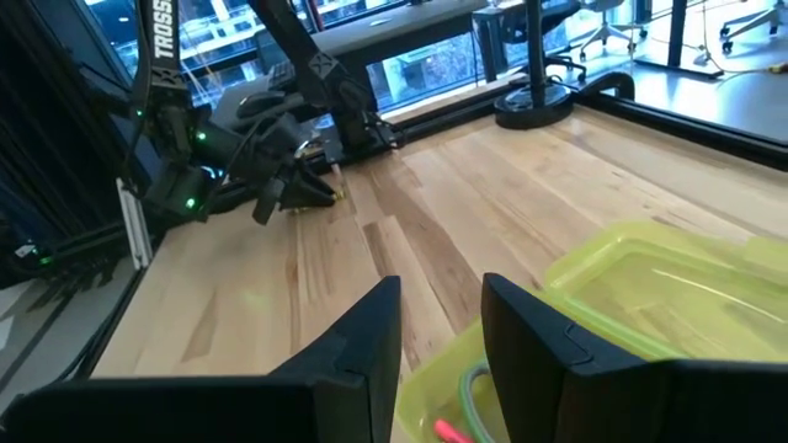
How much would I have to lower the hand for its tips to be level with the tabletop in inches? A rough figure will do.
7
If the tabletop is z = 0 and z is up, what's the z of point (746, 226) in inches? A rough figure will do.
0
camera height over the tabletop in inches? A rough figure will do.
10
